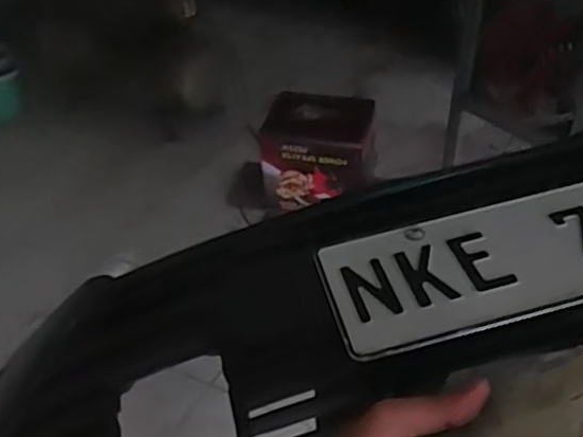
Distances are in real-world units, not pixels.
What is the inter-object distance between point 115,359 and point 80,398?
0.040 meters

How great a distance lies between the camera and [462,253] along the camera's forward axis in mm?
539

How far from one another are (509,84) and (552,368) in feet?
5.887

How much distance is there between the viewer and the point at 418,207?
610mm

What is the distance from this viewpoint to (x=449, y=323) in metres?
0.477

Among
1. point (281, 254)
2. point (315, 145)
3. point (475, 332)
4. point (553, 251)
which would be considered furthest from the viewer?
point (315, 145)

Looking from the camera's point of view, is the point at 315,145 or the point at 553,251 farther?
the point at 315,145

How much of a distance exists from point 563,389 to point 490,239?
21.2 cm

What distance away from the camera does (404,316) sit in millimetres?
490

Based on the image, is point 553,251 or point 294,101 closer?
point 553,251

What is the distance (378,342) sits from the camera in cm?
47.5

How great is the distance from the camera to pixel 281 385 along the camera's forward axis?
502 millimetres

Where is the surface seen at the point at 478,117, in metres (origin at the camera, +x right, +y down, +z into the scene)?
(0.604, -0.323, 2.141)

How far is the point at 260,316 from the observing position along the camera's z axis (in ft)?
1.754

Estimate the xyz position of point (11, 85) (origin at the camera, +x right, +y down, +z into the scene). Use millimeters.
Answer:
(-1095, -518, 2714)

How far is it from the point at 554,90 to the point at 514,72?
0.133 m

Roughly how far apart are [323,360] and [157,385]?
172 mm

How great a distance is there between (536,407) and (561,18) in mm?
1733

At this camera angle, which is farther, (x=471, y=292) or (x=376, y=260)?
(x=376, y=260)

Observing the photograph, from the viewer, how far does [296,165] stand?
2.172 m

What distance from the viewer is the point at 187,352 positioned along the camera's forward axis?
537 mm

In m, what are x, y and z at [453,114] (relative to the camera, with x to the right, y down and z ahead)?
(0.525, -0.335, 2.161)

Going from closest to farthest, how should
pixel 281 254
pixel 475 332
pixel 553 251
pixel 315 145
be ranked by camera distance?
pixel 475 332 → pixel 553 251 → pixel 281 254 → pixel 315 145
